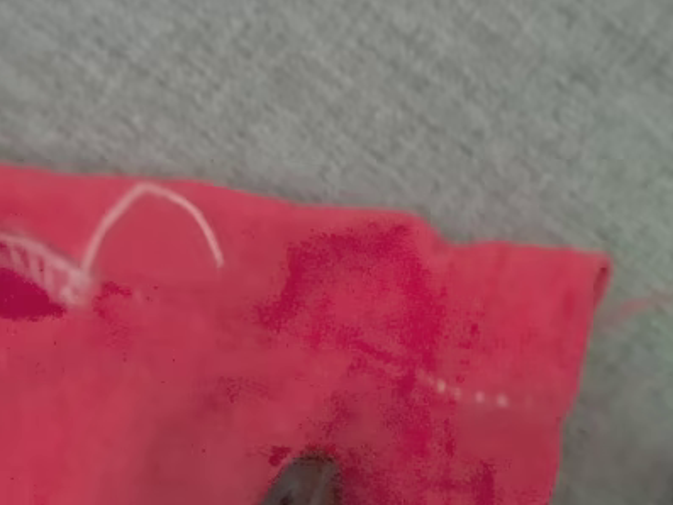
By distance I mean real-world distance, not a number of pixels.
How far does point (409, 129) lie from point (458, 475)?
4.4 centimetres

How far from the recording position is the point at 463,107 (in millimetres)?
110

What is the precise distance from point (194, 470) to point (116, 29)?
0.056 metres

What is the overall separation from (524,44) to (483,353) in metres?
0.042

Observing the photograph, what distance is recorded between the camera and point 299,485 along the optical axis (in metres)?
0.093

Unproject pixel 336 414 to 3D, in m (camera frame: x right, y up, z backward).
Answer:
(0.000, -0.019, -0.100)

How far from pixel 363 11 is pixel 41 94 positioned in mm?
42

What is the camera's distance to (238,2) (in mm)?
114

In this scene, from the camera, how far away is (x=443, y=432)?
9.8cm

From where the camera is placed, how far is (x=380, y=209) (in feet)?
0.348

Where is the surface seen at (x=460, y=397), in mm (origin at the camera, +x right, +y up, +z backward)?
(15, -17, -98)

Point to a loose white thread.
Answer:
[150, 190]

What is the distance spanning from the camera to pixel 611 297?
104 mm

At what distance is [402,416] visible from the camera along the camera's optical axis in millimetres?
99

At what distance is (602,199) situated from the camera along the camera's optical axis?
106mm
